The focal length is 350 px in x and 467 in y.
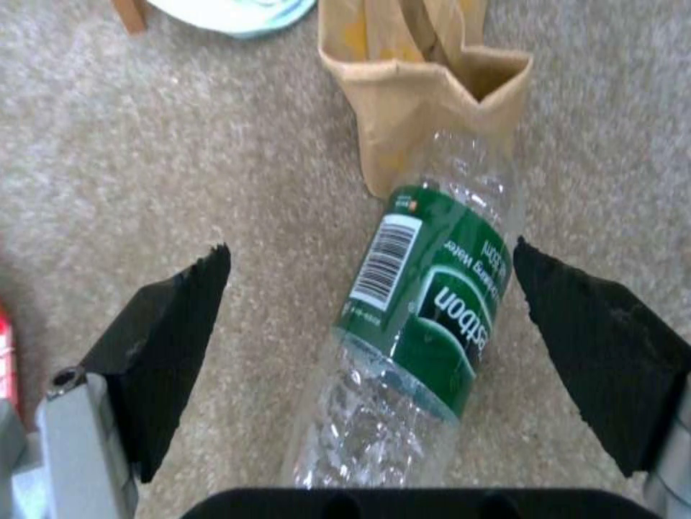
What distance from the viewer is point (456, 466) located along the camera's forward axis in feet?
0.554

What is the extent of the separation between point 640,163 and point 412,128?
0.487ft

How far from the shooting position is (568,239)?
19.6 centimetres

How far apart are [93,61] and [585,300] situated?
316 millimetres

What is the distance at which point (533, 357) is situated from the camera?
18.1cm

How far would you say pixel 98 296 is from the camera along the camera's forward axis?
0.653 feet

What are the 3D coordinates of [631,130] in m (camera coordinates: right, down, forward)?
(0.175, -0.060, 0.214)

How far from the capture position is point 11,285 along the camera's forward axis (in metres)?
0.201

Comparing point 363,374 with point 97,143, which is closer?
point 363,374

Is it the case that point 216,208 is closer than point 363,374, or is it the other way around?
point 363,374

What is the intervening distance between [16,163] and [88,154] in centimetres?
4.7

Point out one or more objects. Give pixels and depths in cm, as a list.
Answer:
- green label (432, 311): 13.0 cm

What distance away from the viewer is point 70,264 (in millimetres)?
205

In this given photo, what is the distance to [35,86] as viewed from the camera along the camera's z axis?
0.247 m

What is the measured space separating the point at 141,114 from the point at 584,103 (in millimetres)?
291

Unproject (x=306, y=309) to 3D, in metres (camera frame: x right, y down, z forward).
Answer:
(-0.022, 0.020, 0.193)

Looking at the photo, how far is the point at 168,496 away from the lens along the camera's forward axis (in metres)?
0.169

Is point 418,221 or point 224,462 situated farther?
point 224,462
